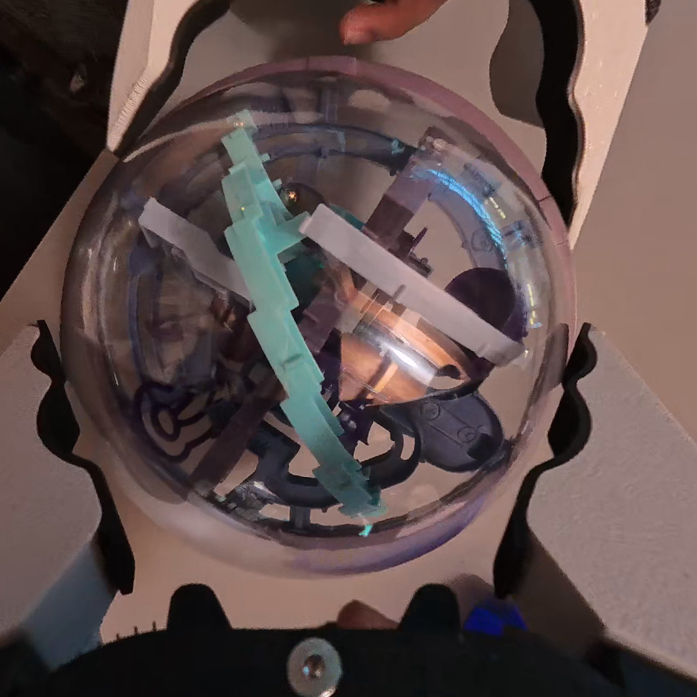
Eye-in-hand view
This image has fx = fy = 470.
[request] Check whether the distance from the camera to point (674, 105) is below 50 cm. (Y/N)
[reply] Y.
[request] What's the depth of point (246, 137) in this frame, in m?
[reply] 0.119 m.
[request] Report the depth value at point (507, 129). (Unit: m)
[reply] 0.276 m.
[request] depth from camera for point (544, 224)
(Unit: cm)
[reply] 12.3 cm.
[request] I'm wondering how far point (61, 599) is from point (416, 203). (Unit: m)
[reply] 0.101 m.
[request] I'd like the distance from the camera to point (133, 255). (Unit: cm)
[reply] 11.1 cm.
